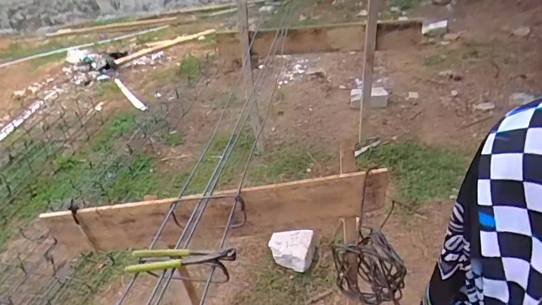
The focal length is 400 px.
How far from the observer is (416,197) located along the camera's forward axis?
2.15 m

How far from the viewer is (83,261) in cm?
194.1

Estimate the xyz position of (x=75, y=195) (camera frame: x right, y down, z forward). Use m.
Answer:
(-1.170, 0.256, 2.373)

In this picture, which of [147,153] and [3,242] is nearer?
[3,242]

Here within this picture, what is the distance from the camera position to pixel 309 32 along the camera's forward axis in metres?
2.00

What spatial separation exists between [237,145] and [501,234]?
2578 mm

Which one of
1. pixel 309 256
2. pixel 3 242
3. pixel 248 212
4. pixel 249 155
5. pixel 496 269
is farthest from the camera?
pixel 249 155

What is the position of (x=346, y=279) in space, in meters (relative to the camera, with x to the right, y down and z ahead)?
(0.224, 0.373, 1.172)

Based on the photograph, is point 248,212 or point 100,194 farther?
point 100,194

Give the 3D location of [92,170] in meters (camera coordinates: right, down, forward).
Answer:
(-1.164, 0.116, 2.592)

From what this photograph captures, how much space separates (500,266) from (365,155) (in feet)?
7.71

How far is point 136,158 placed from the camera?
2704mm

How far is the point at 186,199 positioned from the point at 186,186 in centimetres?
159.5

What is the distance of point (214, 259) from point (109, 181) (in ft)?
6.28

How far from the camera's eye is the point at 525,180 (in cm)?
20.4

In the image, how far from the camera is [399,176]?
228.8 centimetres

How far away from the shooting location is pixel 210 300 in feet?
5.70

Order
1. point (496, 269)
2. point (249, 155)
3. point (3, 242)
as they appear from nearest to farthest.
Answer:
point (496, 269), point (3, 242), point (249, 155)

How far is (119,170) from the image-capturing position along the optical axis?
2571 millimetres

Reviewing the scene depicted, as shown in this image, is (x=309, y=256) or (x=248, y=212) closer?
(x=248, y=212)

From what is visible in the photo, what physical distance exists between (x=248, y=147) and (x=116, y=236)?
5.413 feet

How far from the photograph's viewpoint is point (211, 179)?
2.53 metres

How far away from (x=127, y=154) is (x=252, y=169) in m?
0.86
